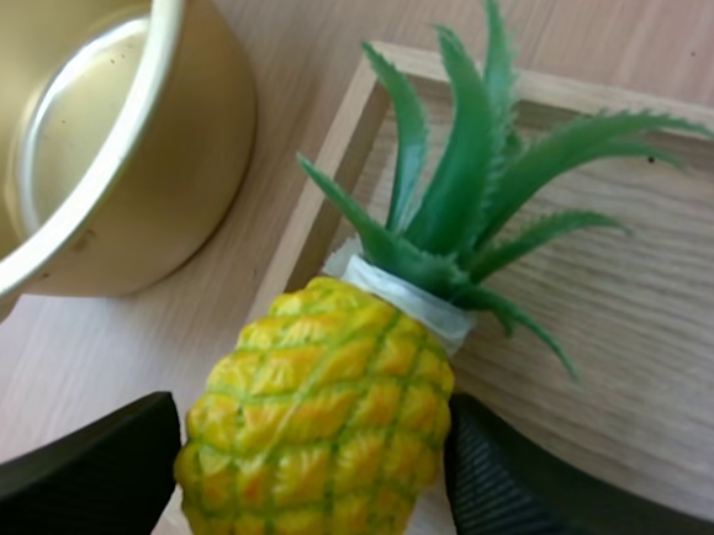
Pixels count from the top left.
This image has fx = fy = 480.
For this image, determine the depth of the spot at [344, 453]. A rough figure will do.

Somewhere near 3 inches.

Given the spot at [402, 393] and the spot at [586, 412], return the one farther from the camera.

The spot at [586, 412] is deeper.

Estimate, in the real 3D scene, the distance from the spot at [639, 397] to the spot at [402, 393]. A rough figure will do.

Straight line: 3 inches.

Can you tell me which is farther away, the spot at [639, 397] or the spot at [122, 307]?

That's the spot at [122, 307].

